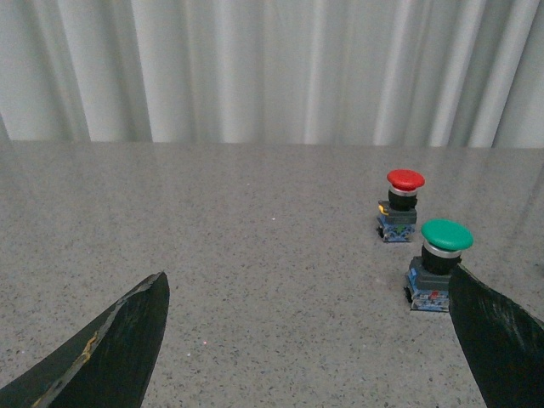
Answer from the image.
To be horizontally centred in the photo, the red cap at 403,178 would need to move left.
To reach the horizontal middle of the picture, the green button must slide left.
